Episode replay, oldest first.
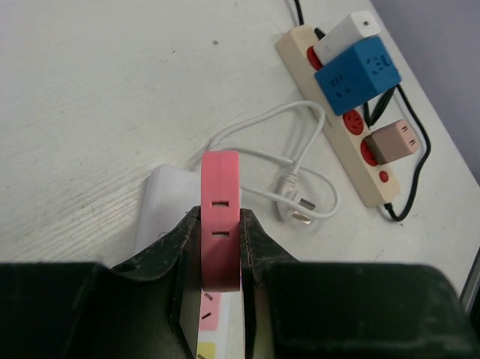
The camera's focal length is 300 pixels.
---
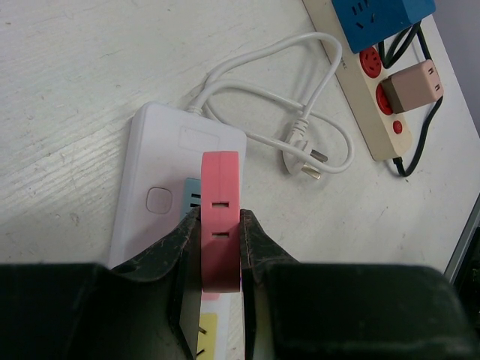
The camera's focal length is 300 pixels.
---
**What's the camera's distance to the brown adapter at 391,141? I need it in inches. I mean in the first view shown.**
13.4

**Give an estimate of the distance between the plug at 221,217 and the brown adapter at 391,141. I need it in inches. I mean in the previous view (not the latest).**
11.6

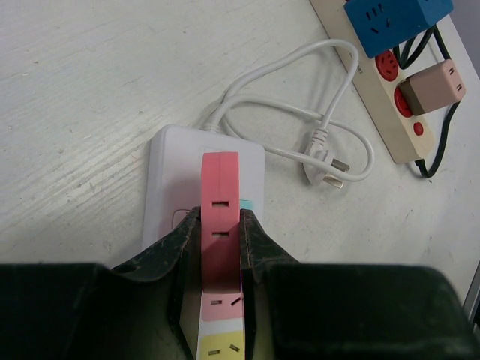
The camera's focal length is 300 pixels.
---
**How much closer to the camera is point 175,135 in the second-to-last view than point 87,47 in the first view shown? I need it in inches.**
2.7

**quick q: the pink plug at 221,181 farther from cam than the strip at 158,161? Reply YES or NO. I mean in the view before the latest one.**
NO

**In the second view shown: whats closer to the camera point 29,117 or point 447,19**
point 29,117

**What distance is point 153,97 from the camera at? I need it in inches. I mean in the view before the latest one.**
8.4

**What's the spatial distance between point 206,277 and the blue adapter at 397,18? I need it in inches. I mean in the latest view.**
11.2

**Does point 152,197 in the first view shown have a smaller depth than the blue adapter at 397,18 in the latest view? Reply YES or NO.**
YES

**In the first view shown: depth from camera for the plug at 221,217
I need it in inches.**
4.9

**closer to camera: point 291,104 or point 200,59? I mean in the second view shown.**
point 200,59

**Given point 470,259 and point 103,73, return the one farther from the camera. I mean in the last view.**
point 470,259

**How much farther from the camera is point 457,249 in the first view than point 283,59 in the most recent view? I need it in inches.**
7.7

